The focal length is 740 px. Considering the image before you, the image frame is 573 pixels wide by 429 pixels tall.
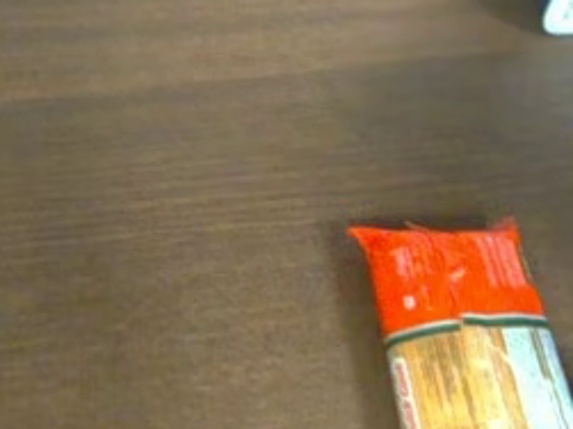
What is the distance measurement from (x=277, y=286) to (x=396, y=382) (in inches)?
3.15

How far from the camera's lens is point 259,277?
1.328ft

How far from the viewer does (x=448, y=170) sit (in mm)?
459

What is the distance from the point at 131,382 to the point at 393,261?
0.148 metres

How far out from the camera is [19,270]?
1.253 ft

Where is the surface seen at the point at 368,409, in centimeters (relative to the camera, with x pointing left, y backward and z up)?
(-4.1, -38.0, -10.0)

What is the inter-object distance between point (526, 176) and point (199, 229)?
0.660 feet

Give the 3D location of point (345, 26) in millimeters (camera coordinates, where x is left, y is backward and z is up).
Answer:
(-37, -501, 123)

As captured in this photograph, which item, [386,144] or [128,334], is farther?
[386,144]

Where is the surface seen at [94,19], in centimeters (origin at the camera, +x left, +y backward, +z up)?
(12.3, -47.0, 12.5)

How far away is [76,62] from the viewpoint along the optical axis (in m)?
0.452

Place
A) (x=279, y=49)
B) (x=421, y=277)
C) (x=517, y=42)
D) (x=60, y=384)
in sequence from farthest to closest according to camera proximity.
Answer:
1. (x=517, y=42)
2. (x=279, y=49)
3. (x=421, y=277)
4. (x=60, y=384)

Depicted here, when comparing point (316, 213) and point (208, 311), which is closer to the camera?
point (208, 311)

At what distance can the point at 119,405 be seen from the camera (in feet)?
1.174

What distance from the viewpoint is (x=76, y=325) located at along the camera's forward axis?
1.226 ft

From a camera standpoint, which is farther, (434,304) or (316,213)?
(316,213)

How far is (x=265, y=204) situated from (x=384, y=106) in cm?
10.6

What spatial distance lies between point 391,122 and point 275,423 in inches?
7.94

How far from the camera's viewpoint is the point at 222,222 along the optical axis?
0.416 meters

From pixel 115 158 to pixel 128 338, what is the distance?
110 millimetres

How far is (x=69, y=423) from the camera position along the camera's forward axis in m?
0.349

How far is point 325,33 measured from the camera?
1.623ft

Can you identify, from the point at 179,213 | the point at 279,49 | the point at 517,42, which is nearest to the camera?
the point at 179,213
